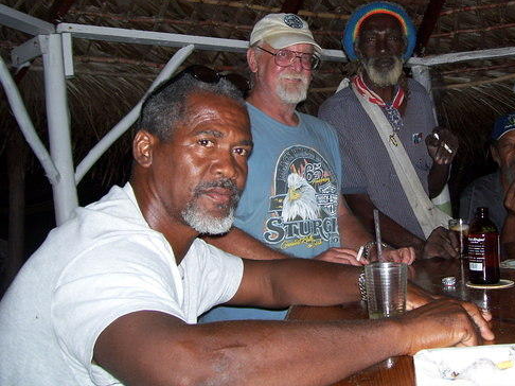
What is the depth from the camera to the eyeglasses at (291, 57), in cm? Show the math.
Edge pixels: (257, 49), (319, 57)
Actual size parallel to the image plane: about 17.1 cm
Size in the image = sqrt((319 - 257)^2 + (57 - 49)^2) = 63 px
Focal length: about 700 px
Distance from the camera = focal length * actual size / size in the image = 700 * 17.1 / 63 = 190.0 cm
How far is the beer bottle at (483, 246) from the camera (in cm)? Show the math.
Edge pixels: (482, 207), (484, 286)
Actual size parallel to the image plane: about 16.6 cm
Size in the image = sqrt((484 - 482)^2 + (286 - 207)^2) = 79 px
Distance from the camera = focal length * actual size / size in the image = 700 * 16.6 / 79 = 147.1 cm
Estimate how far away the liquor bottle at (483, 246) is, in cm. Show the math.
Edge pixels: (481, 207), (484, 286)
Actual size parallel to the image plane: about 16.5 cm
Size in the image = sqrt((484 - 481)^2 + (286 - 207)^2) = 79 px
Distance from the camera = focal length * actual size / size in the image = 700 * 16.5 / 79 = 146.2 cm
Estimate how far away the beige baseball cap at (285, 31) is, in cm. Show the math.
Edge pixels: (249, 41), (322, 49)
Actual size parallel to the image plane: about 20.2 cm
Size in the image = sqrt((322 - 249)^2 + (49 - 41)^2) = 73 px
Distance from the camera = focal length * actual size / size in the image = 700 * 20.2 / 73 = 193.7 cm
